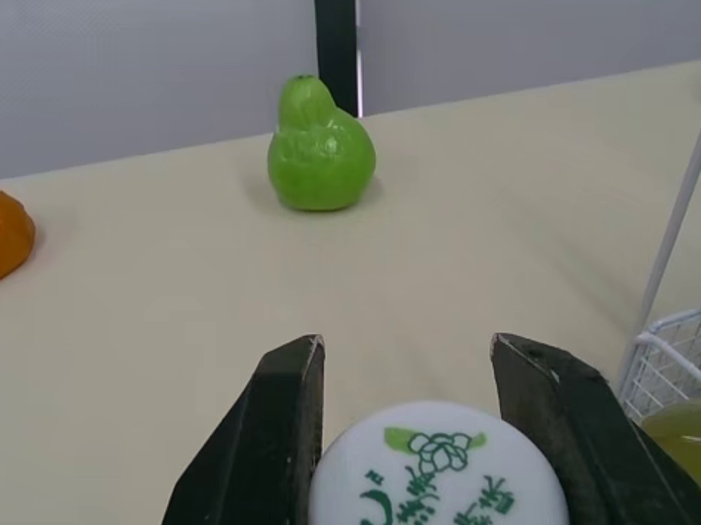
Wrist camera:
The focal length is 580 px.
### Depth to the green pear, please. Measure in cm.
38.8

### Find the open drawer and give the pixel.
no open drawer in view

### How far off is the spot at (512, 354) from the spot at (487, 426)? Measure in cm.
1.8

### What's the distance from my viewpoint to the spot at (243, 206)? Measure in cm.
42.5

